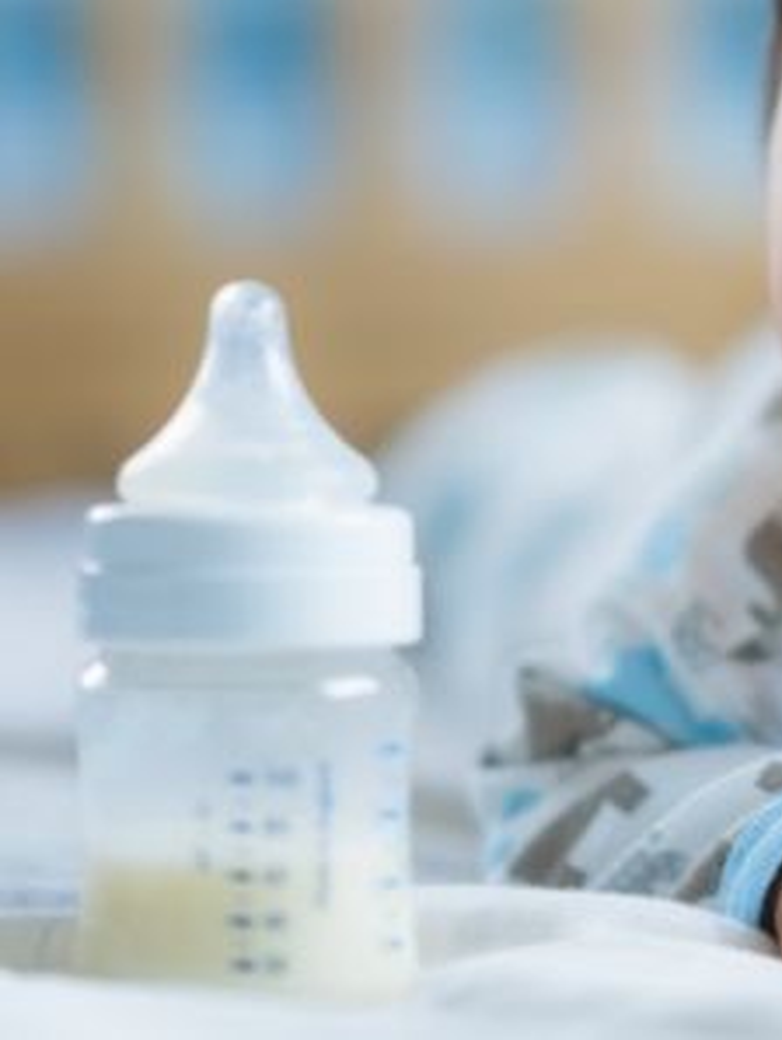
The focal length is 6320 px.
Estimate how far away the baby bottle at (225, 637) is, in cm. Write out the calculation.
Edges: (252, 281), (243, 988)
Physical size ≈ 13.7 cm
Apparent size = √((252 - 243)² + (988 - 281)²) = 707 px
Distance = focal length · physical size / apparent size = 6320 · 13.7 / 707 = 122.5 cm
